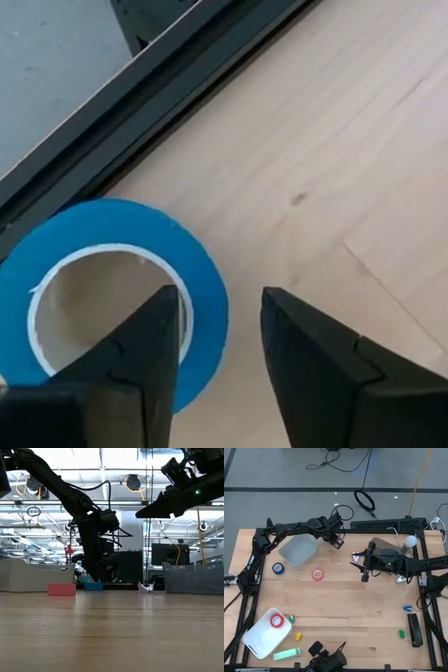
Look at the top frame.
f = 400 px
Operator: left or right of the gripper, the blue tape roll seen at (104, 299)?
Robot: Relative to the end effector, the blue tape roll seen at (104, 299) falls on the left.
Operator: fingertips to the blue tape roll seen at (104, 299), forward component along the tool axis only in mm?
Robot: The forward offset of the blue tape roll seen at (104, 299) from the gripper's fingertips along the tool axis is 19 mm.
